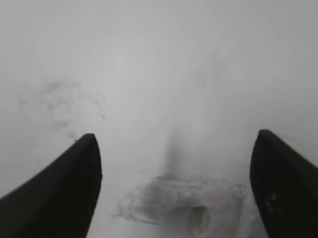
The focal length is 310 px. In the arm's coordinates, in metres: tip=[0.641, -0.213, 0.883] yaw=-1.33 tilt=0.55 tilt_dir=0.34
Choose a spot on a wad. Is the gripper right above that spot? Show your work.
Wad: pixel (188, 207)
Where the gripper would land: (182, 146)
Offset right in the picture ≈ 0.004 m
Offset up in the picture ≈ -0.039 m
Picture right, in the arm's axes = (cos(yaw), sin(yaw)) = (cos(-1.33), sin(-1.33)) = (0.238, -0.971)
Picture up, in the arm's axes = (-sin(yaw), cos(yaw)) = (0.971, 0.238)
Move = offset right · picture right + offset up · picture up = 0.004 · (0.238, -0.971) + (-0.039) · (0.971, 0.238) = (-0.037, -0.013) m
Goal = tip + move = (0.641, -0.213) + (-0.037, -0.013) = (0.604, -0.226) m
Length of the move = √((-0.037)² + (-0.013)²) = 0.039 m
Lined up (within 0.02 m)? 0.039 ≥ 0.02, so no
